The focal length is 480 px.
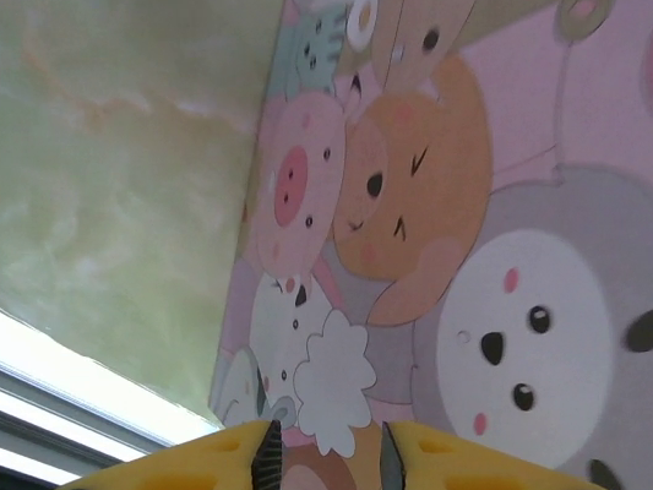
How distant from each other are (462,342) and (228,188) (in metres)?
0.127

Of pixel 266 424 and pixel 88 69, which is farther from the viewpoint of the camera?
pixel 88 69

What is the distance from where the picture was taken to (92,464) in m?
0.202

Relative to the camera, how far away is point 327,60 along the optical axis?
0.176 meters

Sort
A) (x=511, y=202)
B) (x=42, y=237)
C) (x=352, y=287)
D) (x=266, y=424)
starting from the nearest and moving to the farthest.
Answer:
(x=266, y=424)
(x=511, y=202)
(x=352, y=287)
(x=42, y=237)

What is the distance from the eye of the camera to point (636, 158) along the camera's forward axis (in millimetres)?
89

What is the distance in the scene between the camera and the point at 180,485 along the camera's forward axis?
0.229 ft

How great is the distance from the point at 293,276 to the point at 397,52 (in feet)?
0.274

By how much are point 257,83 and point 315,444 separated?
0.468ft

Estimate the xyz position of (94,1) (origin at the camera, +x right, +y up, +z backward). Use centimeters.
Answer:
(-7.8, 8.2, -16.3)

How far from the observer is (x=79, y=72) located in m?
0.165

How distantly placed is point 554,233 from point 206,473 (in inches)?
3.13

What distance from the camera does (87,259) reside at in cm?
17.9

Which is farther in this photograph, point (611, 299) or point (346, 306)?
point (346, 306)

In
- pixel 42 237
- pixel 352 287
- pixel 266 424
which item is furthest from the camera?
pixel 42 237

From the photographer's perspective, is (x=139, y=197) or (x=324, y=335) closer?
(x=324, y=335)

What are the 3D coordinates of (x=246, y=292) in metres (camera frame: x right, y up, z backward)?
(-0.034, -0.020, -0.206)

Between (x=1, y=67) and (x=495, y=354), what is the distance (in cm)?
16.8

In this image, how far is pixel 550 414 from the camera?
9.4cm

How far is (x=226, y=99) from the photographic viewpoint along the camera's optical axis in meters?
0.196

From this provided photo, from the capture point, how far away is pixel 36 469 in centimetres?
18.5

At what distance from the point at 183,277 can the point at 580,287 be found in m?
0.155

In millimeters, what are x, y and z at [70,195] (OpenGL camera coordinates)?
(-91, 18, -171)
